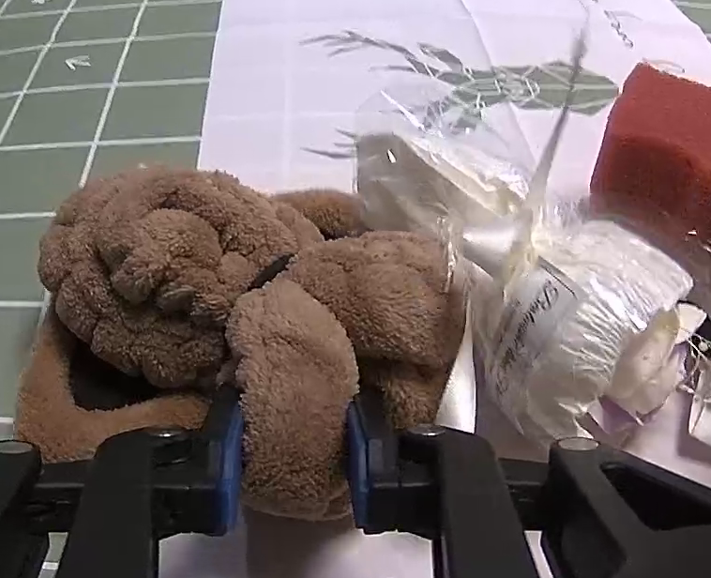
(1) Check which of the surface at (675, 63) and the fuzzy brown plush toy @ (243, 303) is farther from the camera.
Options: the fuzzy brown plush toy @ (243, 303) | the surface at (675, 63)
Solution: the surface at (675, 63)
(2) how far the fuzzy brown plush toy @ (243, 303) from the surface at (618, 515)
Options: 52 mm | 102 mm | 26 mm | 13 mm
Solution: 102 mm
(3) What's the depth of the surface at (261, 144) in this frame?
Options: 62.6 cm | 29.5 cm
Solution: 29.5 cm
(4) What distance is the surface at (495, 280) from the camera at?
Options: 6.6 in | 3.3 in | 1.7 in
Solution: 6.6 in
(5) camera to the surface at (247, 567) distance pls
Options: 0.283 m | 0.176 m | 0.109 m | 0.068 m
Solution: 0.176 m
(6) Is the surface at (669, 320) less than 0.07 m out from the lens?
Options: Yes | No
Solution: No
